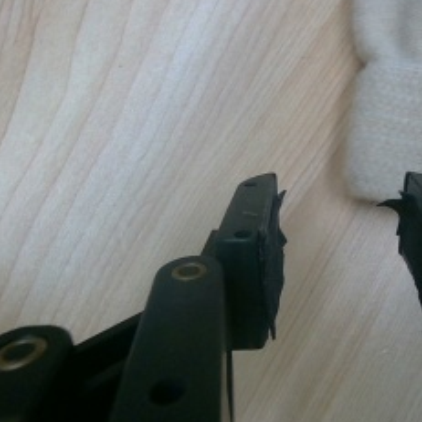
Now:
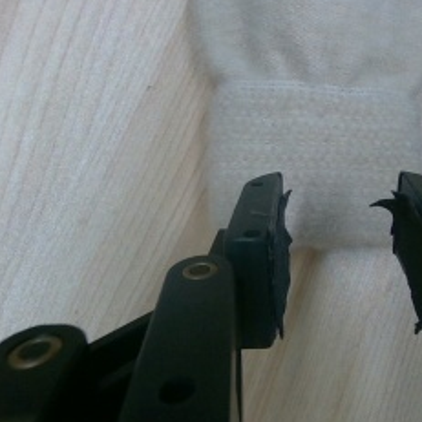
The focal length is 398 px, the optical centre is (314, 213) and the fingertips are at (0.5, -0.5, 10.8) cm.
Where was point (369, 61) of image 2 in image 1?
out of view
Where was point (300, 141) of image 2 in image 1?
out of view
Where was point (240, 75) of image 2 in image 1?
[389, 56]
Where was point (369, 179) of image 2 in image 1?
out of view
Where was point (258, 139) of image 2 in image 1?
[397, 112]
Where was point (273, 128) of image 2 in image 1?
[411, 104]
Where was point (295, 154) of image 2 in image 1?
out of view
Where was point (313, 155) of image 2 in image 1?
out of view
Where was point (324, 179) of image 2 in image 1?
out of view
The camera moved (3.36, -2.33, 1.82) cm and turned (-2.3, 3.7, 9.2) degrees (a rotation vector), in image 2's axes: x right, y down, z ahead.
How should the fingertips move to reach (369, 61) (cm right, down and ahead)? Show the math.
In image 1: out of view, so can't triangulate
Depth ≈ 13.9 cm
Right of the camera = (x - centre x) * depth / focal length = (369 - 314) * 13.9 / 398 = 1.9 cm
Down from the camera = (y - centre y) * depth / focal length = (61 - 213) * 13.9 / 398 = -5.3 cm
Offset = (right, down, depth) - fingertips = (1.9, -5.3, 13.9) - (0.5, -0.5, 10.8) = (1.4, -4.8, 3.1) cm
If I closed now, would that point be between the fingertips? no
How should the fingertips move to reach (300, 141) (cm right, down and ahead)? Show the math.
In image 1: out of view, so can't triangulate
Depth ≈ 13.3 cm
Right of the camera = (x - centre x) * depth / focal length = (300 - 314) * 13.3 / 398 = -0.5 cm
Down from the camera = (y - centre y) * depth / focal length = (141 - 213) * 13.3 / 398 = -2.4 cm
Offset = (right, down, depth) - fingertips = (-0.5, -2.4, 13.3) - (0.5, -0.5, 10.8) = (-1.0, -1.9, 2.5) cm
If I closed now, would that point be between the fingertips? no
